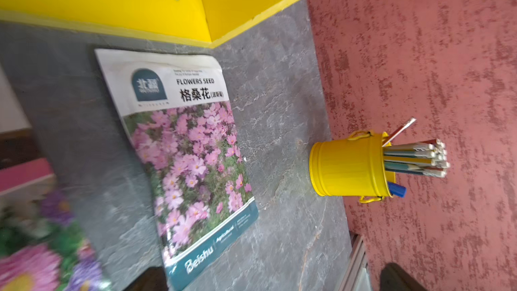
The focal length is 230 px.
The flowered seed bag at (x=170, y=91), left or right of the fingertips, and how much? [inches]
Lining my fingers up with the flowered seed bag at (x=170, y=91) takes a sideways move of 3.3 in to the left.

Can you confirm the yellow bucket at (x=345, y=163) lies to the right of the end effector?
Yep

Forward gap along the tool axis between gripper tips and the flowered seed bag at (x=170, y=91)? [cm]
The approach-axis offset between the TCP and the flowered seed bag at (x=170, y=91) is 12.4 cm.

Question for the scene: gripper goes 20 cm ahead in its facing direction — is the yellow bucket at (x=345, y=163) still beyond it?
Yep

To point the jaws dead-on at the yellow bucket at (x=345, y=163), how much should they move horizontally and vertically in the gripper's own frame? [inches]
In the end effector's frame, pointing the fingers straight at the yellow bucket at (x=345, y=163) calls for a shift of 4.4 in to the right and 3.5 in down.

